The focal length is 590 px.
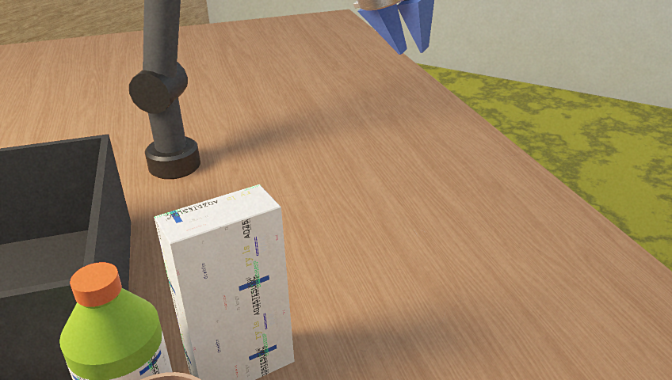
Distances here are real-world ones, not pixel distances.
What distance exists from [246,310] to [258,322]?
0.064 ft

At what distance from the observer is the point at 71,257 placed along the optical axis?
0.656 meters

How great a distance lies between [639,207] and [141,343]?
2.219 m

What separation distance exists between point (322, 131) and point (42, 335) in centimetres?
54.8

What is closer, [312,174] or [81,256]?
[81,256]

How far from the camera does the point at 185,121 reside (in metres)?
0.960

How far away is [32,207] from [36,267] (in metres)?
0.072

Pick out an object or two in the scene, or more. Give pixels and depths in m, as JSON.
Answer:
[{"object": "box", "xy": [230, 284], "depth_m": 0.445}]

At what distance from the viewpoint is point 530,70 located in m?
3.241

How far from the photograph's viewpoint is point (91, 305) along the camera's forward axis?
38.5cm

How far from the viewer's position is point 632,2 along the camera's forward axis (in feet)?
9.271

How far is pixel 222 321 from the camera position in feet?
1.503

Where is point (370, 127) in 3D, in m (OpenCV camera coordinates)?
(0.055, -0.100, 0.928)

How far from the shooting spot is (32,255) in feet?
2.170

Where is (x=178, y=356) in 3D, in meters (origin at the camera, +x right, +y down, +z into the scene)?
(-0.143, 0.152, 0.534)

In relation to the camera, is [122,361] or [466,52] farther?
[466,52]

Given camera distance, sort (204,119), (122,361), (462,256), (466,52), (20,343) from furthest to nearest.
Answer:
(466,52), (204,119), (462,256), (20,343), (122,361)

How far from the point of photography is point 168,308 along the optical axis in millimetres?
588
